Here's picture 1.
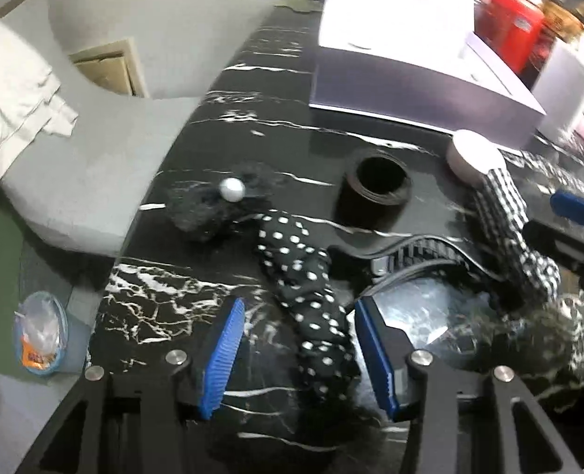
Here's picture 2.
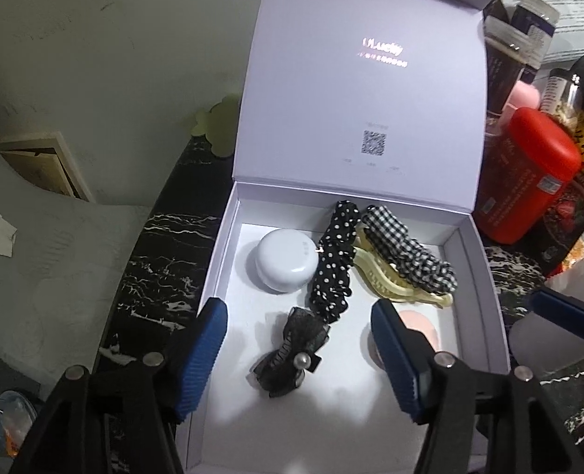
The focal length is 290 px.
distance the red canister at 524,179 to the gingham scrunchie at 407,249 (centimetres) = 16.3
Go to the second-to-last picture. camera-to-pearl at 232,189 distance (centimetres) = 13.0
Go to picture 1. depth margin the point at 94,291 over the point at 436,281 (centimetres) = 69.7
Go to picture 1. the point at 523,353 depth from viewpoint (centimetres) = 12.5
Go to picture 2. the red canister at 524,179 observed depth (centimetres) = 21.9
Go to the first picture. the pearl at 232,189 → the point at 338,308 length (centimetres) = 7.2
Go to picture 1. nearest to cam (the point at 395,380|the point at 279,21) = point at 395,380
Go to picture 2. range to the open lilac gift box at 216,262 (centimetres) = 19.7
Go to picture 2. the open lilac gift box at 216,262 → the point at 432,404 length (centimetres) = 16.5
